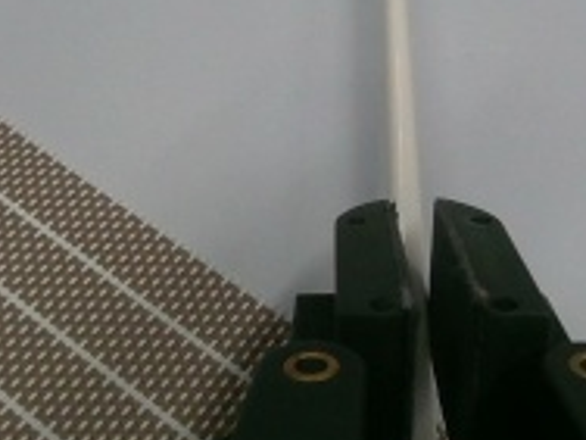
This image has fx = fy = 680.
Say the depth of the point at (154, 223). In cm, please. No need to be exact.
13 centimeters
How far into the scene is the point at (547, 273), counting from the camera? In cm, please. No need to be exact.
13 centimeters
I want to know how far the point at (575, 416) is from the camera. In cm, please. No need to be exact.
6 centimeters
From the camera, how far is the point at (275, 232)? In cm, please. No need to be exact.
13 centimeters
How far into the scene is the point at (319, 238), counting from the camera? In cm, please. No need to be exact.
13 centimeters
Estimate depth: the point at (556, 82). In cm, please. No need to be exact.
15 centimeters
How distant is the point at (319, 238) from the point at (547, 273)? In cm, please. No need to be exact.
4 centimeters
